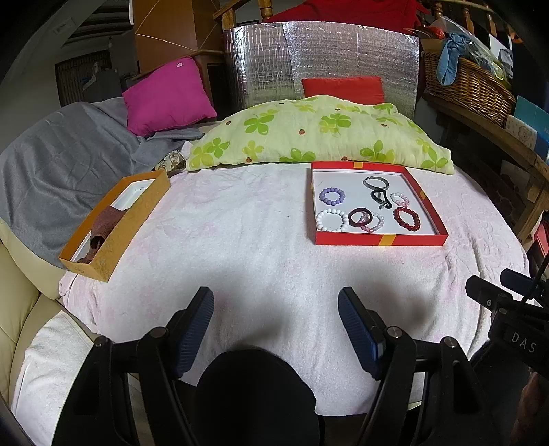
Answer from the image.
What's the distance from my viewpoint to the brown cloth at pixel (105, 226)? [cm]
The camera sees the brown cloth at pixel (105, 226) at a depth of 36.4 centimeters.
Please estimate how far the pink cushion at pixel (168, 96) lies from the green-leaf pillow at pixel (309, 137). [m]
Measured point to point, the pink cushion at pixel (168, 96) and the green-leaf pillow at pixel (309, 137) are 0.617 meters apart.
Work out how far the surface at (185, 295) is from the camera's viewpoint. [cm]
Looking through the camera, the surface at (185, 295) is about 30.5 centimeters away.
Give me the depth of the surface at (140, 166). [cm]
In camera coordinates, the surface at (140, 166) has a depth of 59.4 centimeters.
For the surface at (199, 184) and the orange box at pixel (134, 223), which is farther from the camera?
Of the surface at (199, 184) and the orange box at pixel (134, 223), the camera is farther from the surface at (199, 184).
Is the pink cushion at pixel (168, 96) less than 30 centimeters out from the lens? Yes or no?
No
